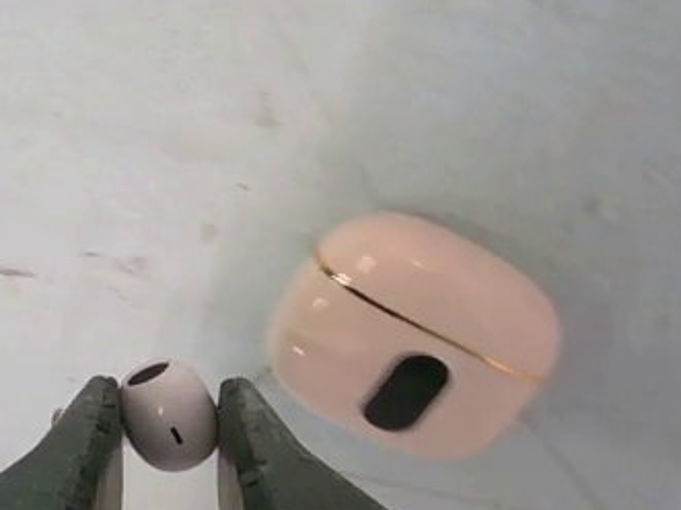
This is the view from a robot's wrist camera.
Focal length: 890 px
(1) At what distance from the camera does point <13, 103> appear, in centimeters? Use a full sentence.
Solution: Relative to the camera, point <13, 103> sits at a depth of 16.3 centimeters.
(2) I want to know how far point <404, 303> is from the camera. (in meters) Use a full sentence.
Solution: The camera sees point <404, 303> at a depth of 0.167 meters.
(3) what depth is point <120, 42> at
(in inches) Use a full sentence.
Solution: From where the picture was taken, point <120, 42> is about 6.4 inches away.
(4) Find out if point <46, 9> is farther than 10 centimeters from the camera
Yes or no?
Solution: yes
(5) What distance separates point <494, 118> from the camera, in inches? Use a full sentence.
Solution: In camera coordinates, point <494, 118> has a depth of 7.1 inches.
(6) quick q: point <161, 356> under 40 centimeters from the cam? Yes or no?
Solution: yes
